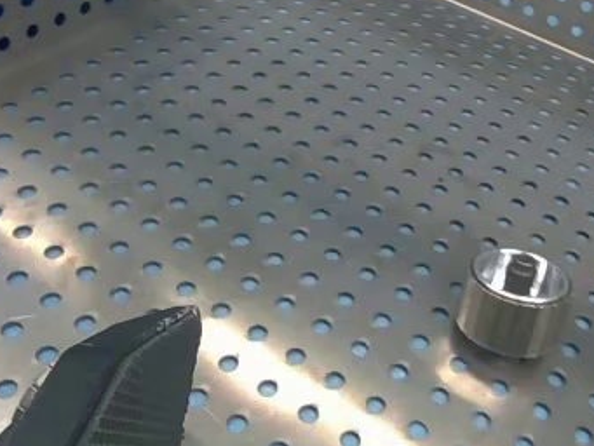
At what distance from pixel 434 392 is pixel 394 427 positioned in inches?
0.84

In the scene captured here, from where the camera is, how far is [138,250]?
0.263m

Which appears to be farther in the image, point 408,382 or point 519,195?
point 519,195

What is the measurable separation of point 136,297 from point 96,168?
7.3cm

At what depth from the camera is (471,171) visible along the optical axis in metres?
0.321

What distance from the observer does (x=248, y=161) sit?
1.010 feet

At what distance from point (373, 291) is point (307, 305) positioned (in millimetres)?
27

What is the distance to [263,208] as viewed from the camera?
11.29 inches

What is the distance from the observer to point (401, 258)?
0.898 feet

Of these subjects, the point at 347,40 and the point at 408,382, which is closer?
the point at 408,382

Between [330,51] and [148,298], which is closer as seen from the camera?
[148,298]

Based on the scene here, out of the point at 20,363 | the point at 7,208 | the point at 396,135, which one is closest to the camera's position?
the point at 20,363

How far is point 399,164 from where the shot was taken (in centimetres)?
31.9

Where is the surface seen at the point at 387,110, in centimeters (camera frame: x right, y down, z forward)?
(4.6, -5.7, 34.9)

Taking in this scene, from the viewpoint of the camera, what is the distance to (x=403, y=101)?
0.358 metres

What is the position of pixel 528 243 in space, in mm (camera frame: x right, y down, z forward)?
(100, 8, 289)

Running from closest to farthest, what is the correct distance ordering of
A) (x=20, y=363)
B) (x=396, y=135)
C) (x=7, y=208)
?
(x=20, y=363) < (x=7, y=208) < (x=396, y=135)

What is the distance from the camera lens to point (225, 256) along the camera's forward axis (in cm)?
26.5

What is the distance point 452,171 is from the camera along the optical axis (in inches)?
12.70

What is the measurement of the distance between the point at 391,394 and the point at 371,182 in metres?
0.110

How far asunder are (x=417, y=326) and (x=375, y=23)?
0.743 ft

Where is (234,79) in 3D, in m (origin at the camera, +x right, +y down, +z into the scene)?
(-0.031, -0.072, 0.353)

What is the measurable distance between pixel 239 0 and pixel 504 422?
29.1cm
